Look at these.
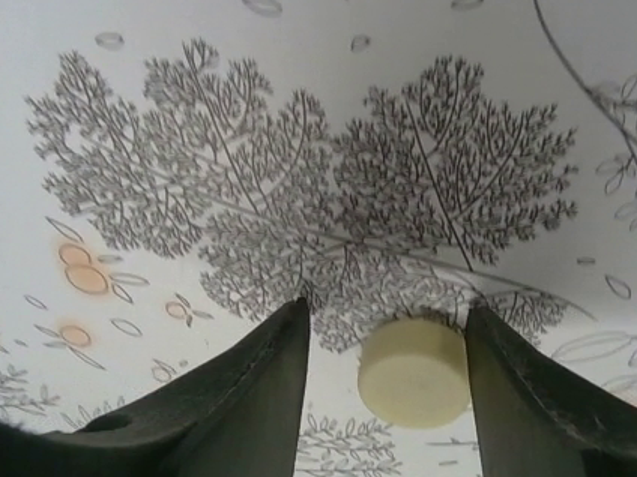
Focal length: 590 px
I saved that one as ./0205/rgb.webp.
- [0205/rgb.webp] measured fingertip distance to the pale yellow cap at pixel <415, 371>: 15 millimetres.
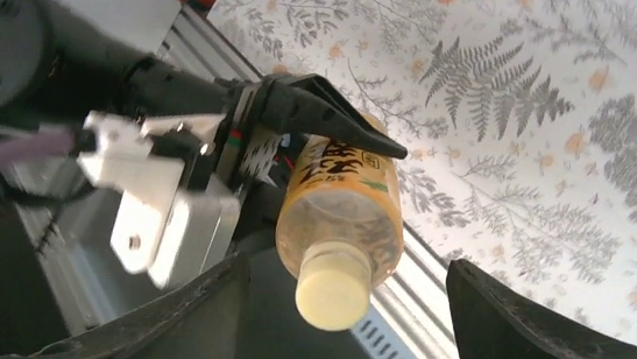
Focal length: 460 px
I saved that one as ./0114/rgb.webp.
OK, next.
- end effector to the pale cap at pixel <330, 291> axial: 9 millimetres.
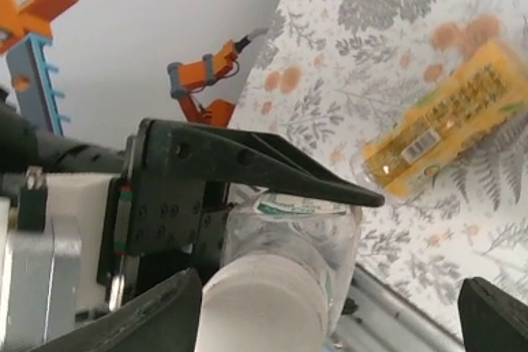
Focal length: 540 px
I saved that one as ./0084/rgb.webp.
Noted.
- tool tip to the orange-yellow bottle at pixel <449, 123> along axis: 270 millimetres.
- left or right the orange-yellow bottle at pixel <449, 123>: Right.
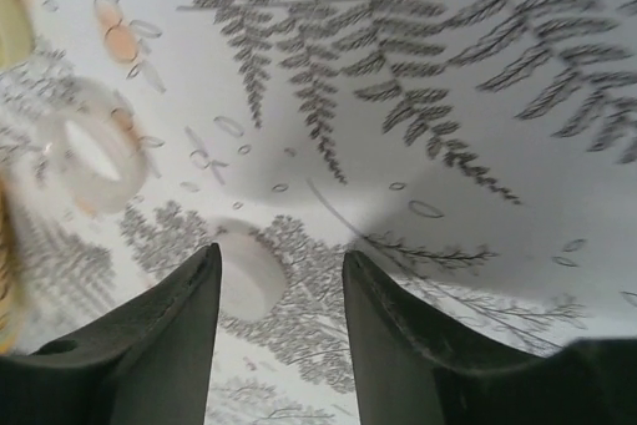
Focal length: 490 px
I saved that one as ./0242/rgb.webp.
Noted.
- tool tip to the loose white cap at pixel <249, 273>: 37 millimetres.
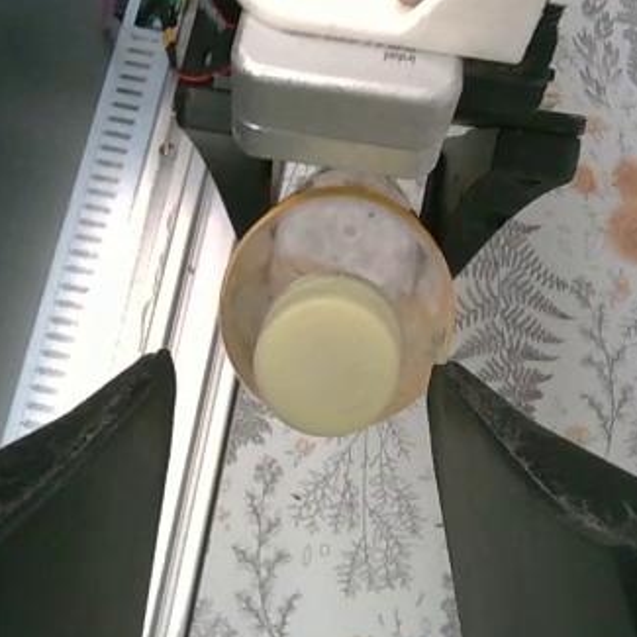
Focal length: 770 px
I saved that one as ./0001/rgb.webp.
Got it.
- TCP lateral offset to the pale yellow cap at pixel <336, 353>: Right by 7 millimetres.
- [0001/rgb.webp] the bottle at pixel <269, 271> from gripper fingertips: 39 millimetres.
